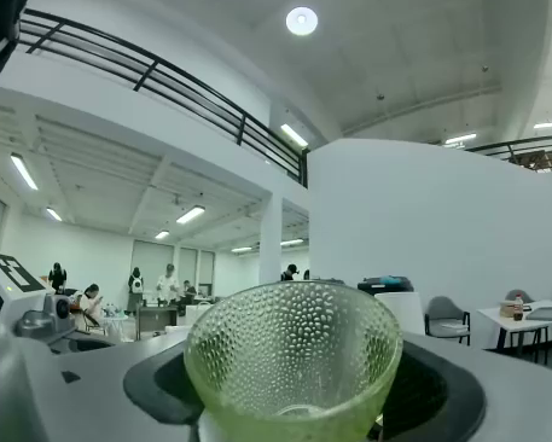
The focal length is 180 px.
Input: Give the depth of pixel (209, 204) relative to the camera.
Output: 369.3 centimeters
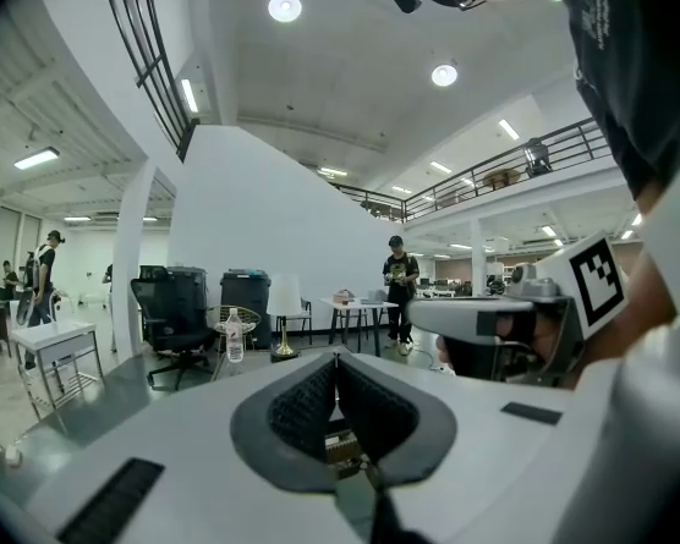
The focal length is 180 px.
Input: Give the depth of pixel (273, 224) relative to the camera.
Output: 277.8 centimeters
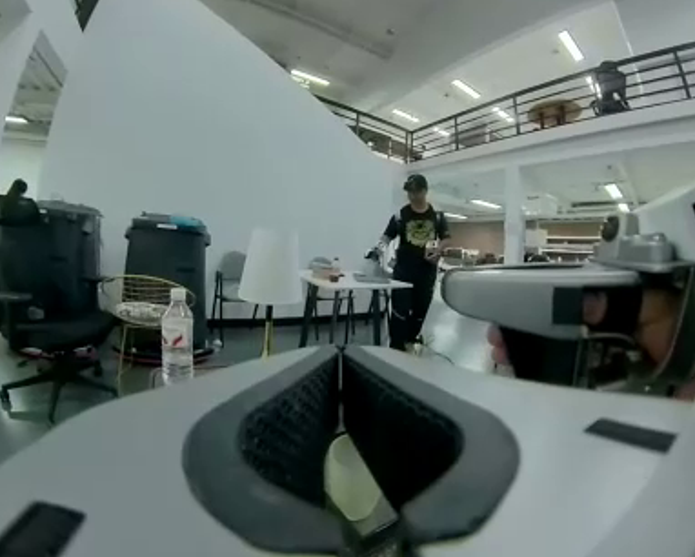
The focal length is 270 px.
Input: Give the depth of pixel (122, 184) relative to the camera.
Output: 186.6 centimeters
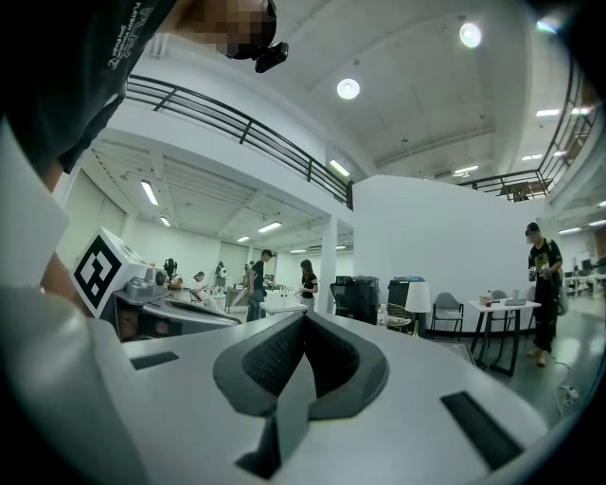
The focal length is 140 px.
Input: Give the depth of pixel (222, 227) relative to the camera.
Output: 496.8 centimeters
